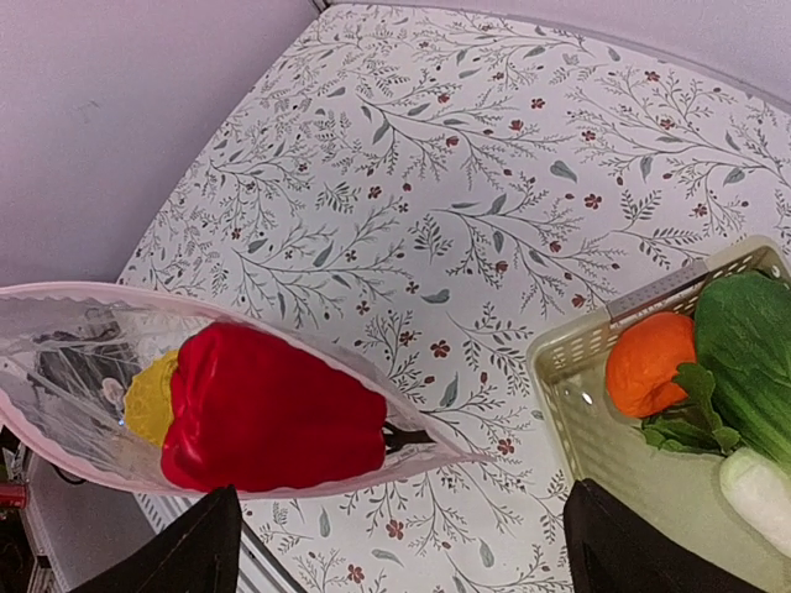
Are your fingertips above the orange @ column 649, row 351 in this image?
No.
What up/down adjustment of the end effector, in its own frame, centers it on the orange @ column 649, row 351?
4.7 centimeters down.
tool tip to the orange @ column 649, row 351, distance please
Approximately 21.7 centimeters.
